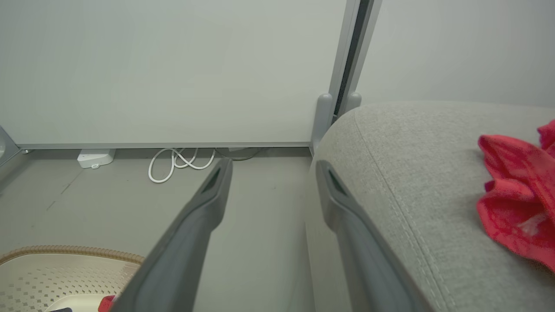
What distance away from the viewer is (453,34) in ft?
1.573

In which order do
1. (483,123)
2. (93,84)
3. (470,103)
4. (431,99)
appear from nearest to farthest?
(483,123) → (470,103) → (93,84) → (431,99)

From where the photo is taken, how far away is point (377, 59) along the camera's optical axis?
0.516m

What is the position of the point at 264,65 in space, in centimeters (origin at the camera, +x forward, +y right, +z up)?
(50.5, -2.7, 21.2)

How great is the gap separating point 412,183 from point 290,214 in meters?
0.402

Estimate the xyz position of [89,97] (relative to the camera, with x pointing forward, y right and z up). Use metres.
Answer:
(0.526, -0.479, 0.145)

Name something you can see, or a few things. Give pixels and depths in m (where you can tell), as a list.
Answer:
- white cable (173,167)
- wall panel (173,65): 0.491 m

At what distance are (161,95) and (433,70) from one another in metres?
0.706

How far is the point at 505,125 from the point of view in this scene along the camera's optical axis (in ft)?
0.766

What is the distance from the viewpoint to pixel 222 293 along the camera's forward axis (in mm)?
410

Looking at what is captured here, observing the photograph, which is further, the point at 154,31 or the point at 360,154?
the point at 154,31

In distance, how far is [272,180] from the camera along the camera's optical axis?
644 millimetres

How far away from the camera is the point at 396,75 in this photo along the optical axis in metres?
0.544

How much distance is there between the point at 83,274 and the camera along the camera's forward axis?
336mm

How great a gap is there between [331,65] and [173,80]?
0.387 meters

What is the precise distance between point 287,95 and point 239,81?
0.418ft

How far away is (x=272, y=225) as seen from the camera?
530mm

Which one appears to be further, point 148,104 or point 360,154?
point 148,104
